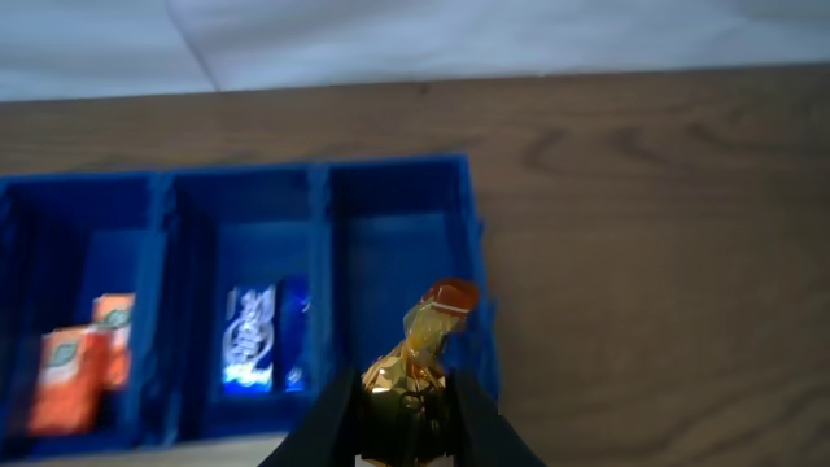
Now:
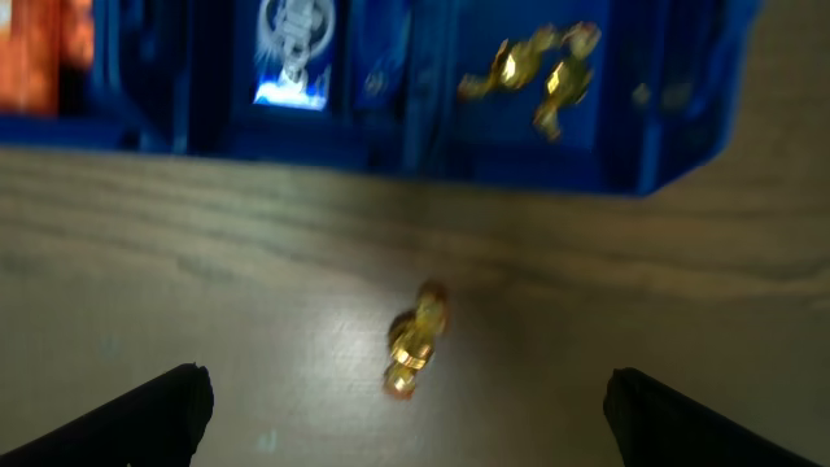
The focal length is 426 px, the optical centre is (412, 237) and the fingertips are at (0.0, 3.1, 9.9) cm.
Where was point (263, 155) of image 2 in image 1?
[229, 431]
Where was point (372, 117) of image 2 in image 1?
[299, 393]
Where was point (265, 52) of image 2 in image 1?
[228, 362]
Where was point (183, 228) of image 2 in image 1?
out of view
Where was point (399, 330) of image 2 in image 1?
out of view
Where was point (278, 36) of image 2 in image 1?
[237, 350]
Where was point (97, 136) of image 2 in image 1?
[117, 440]
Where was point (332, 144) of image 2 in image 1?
[274, 415]
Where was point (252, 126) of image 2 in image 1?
[221, 411]
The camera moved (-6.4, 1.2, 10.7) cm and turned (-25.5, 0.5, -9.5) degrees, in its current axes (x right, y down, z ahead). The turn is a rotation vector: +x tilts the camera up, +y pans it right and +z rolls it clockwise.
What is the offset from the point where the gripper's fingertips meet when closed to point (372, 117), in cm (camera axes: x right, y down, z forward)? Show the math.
Same point in image 1: (299, 393)
Lens distortion: small
Corrected for the turn = (299, 393) rotated by (25.5, -0.5, 9.5) degrees = (293, 178)
Disparity in x = 293 − 372 = -79 px
Pixels from centre = 293 − 412 = -119 px
Depth = (focal length × move right − pixels from centre × move ahead) ÷ disparity = (426 × (-6.4) − (-119) × 10.7) ÷ (-79) = (-2726.4 − (-1273.3)) ÷ (-79) = -1453.1 ÷ (-79) = 18.4 cm
Right of the camera = (x − centre x) × depth ÷ focal length = (372 − 412) × 18.4 ÷ 426 = -1.7 cm
Down from the camera = (y − centre y) × depth ÷ focal length = (117 − 237) × 18.4 ÷ 426 = -5.2 cm
Offset = (right, down, depth) − fingertips = (-1.7, -5.2, 18.4) − (0.0, 3.1, 9.9) = (-1.7, -8.3, 8.5) cm
Is that point where the fingertips would close? no
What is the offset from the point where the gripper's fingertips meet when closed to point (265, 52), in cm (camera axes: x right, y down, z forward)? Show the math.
Same point in image 1: (228, 362)
Lens distortion: small
Corrected for the turn = (228, 362) rotated by (25.5, -0.5, 9.5) degrees = (224, 137)
Disparity in y = 137 − 52 = 85 px
Pixels from centre = 137 − 237 = -100 px
Depth = (focal length × move down − pixels from centre × move ahead) ÷ disparity = (426 × 1.2 − (-100) × 10.7) ÷ 85 = (511.2 − (-1070)) ÷ 85 = 1581.2 ÷ 85 = 18.6 cm
Right of the camera = (x − centre x) × depth ÷ focal length = (265 − 412) × 18.6 ÷ 426 = -6.4 cm
Down from the camera = (y − centre y) × depth ÷ focal length = (52 − 237) × 18.6 ÷ 426 = -8.1 cm
Offset = (right, down, depth) − fingertips = (-6.4, -8.1, 18.6) − (0.0, 3.1, 9.9) = (-6.4, -11.2, 8.7) cm
Is that point where the fingertips would close? no
